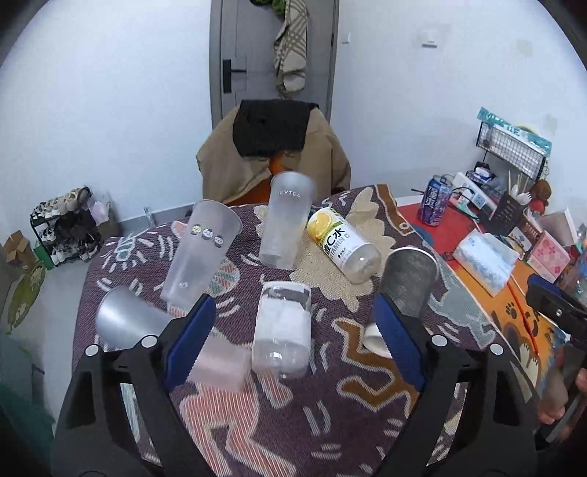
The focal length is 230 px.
[request] Length of the frosted cup at (292, 196) (longest side)?
[reply] It's 16.4 centimetres long.
[request] Edge to edge, how wide is the frosted cup at (292, 196)?
[reply] Looks like 6.7 centimetres.
[request] Longest side of the plastic bottle at (355, 257) — how long?
[reply] Estimated 13.8 centimetres.
[request] Based on this photo, what's the distance between the frosted cup at (292, 196) and the plastic bottle at (355, 257)?
[reply] I get 14.1 centimetres.
[request] Tell me how wide the plastic bottle at (355, 257) is.
[reply] Looks like 5.7 centimetres.
